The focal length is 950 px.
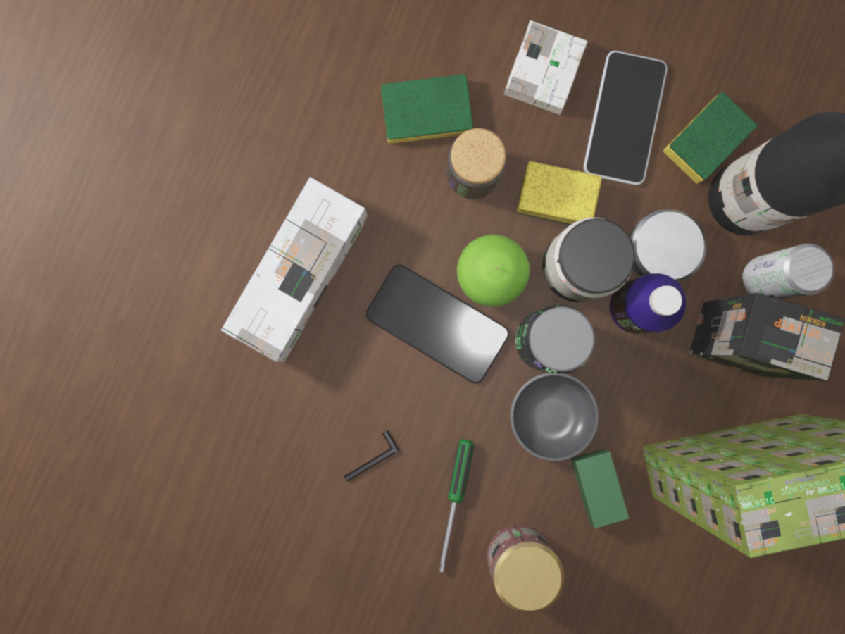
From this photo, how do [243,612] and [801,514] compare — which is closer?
[801,514]

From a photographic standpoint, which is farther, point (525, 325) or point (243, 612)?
point (243, 612)

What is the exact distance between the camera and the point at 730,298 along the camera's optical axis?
101.5 centimetres

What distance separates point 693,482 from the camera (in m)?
0.908

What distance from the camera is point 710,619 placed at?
1100 mm

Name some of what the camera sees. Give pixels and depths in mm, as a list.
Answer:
- box [296,271]: 1044 mm

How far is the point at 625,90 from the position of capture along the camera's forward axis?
3.652 ft

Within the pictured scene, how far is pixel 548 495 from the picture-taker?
1.104 metres

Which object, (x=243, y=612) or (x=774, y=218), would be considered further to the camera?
(x=243, y=612)

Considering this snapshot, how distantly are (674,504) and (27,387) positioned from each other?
2.440 ft

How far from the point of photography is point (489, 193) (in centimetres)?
110.6

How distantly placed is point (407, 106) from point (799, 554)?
27.16 inches

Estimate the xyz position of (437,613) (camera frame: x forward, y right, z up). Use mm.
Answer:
(1099, 18, -344)

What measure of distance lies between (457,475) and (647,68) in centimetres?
52.4

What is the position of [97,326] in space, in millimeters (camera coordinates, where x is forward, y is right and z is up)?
(1110, -380, -11)

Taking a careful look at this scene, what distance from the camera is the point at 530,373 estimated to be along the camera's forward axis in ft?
3.639

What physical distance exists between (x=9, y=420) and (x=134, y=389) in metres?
0.149

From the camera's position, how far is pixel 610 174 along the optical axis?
1109mm
